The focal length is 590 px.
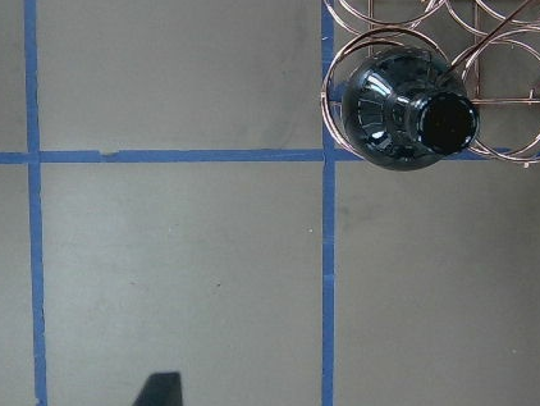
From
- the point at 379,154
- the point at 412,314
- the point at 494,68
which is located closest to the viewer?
the point at 379,154

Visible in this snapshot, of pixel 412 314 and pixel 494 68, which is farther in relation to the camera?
pixel 412 314

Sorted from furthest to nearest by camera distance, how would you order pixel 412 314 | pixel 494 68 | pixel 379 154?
pixel 412 314 → pixel 494 68 → pixel 379 154

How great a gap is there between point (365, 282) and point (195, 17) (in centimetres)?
26.2

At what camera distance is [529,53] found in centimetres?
46.6

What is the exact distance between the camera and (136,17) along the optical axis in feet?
1.587

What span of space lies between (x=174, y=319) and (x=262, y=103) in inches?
7.78

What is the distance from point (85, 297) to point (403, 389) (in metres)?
0.282

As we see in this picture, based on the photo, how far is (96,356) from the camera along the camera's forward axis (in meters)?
0.527

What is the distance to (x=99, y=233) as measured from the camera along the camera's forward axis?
1.678 ft

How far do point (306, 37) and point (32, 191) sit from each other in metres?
0.261

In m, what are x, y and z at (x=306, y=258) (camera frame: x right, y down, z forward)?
(0.031, 0.046, 0.502)

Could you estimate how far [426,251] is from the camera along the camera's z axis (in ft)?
1.620

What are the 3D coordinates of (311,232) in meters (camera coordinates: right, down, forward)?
(0.035, 0.025, 0.499)

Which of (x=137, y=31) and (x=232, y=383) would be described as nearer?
(x=137, y=31)

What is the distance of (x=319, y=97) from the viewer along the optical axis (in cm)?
48.3

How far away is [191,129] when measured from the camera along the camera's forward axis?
49.4 cm

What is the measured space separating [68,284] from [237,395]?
171mm

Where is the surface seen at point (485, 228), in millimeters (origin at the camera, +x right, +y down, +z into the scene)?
(181, 22, 487)

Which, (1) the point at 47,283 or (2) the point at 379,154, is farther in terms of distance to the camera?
(1) the point at 47,283

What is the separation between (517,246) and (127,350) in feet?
1.122

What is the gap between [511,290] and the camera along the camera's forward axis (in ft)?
1.618

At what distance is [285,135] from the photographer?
1.604ft
